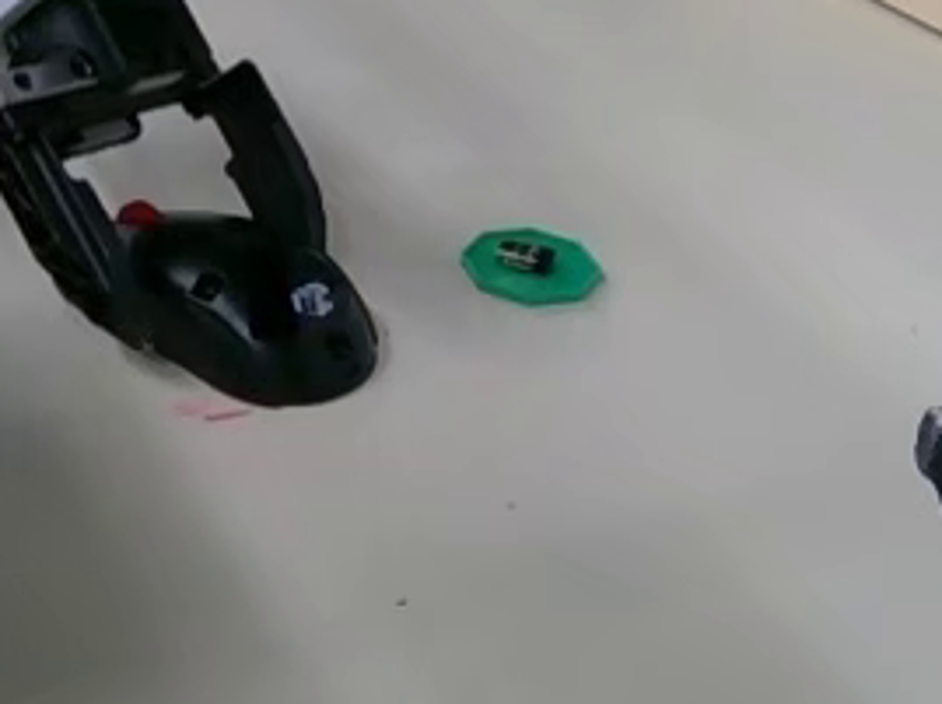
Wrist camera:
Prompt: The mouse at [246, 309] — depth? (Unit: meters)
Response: Its depth is about 0.400 meters.

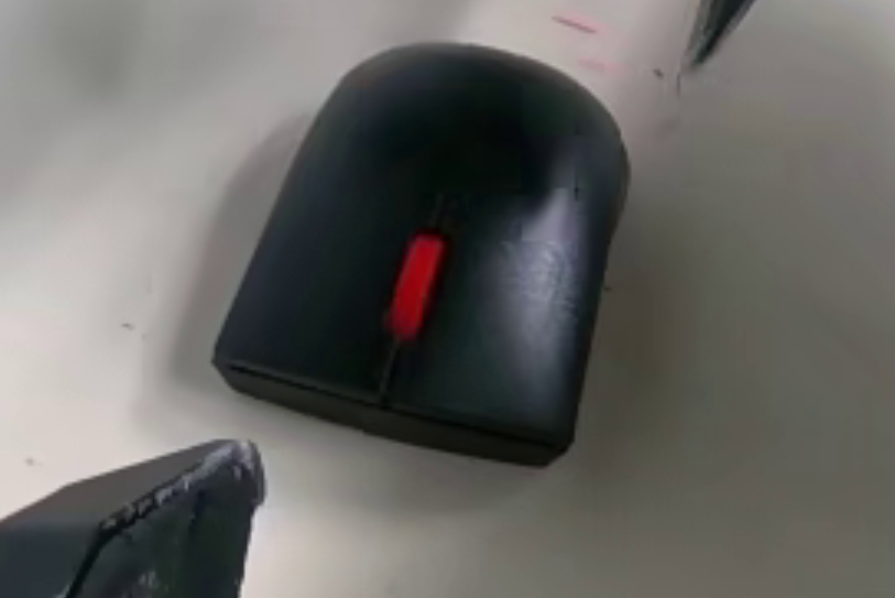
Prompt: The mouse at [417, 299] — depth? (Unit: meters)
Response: Its depth is about 0.200 meters.

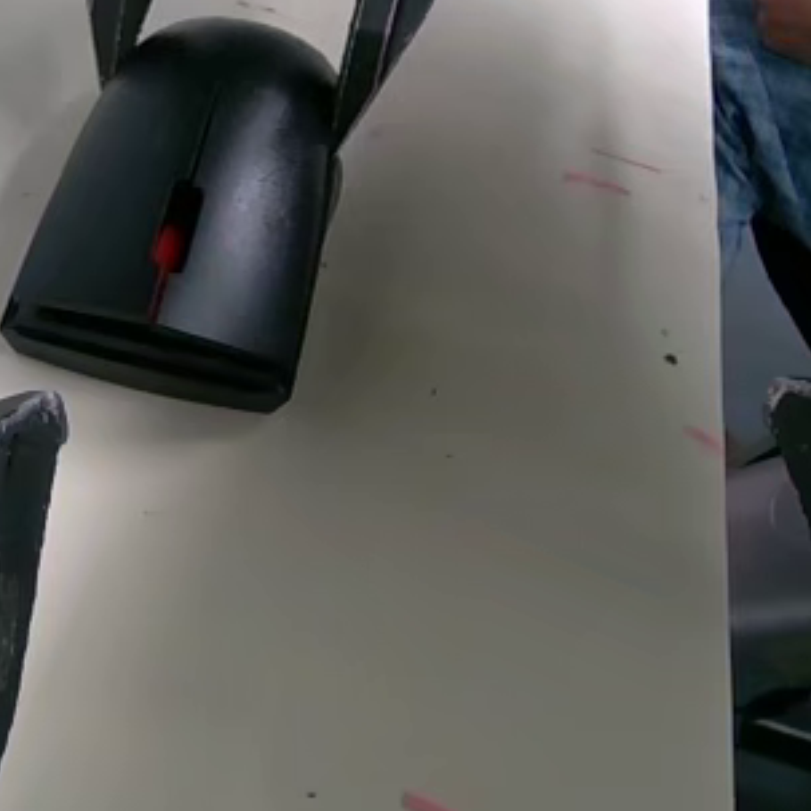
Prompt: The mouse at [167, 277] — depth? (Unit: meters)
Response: Its depth is about 0.195 meters.

